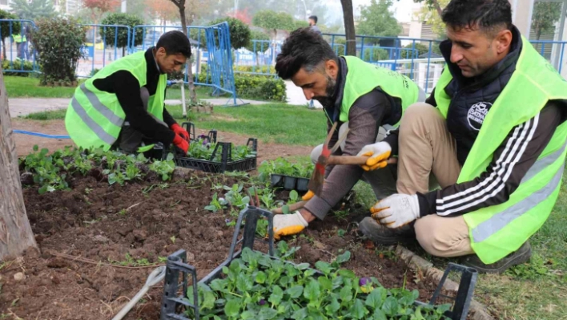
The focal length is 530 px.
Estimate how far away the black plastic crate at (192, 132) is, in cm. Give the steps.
Edge pixels: (181, 124), (216, 136)
Actual size ≈ 32.6 cm
Size in the image = √((216 - 181)² + (136 - 124)²) = 37 px
Depth = focal length × actual size / size in the image = 530 × 32.6 / 37 = 467.0 cm
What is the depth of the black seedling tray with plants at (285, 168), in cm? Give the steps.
Edge pixels: (257, 170), (314, 166)
Actual size ≈ 38.2 cm
Size in the image = √((314 - 257)² + (170 - 166)²) = 57 px
Depth = focal length × actual size / size in the image = 530 × 38.2 / 57 = 355.2 cm
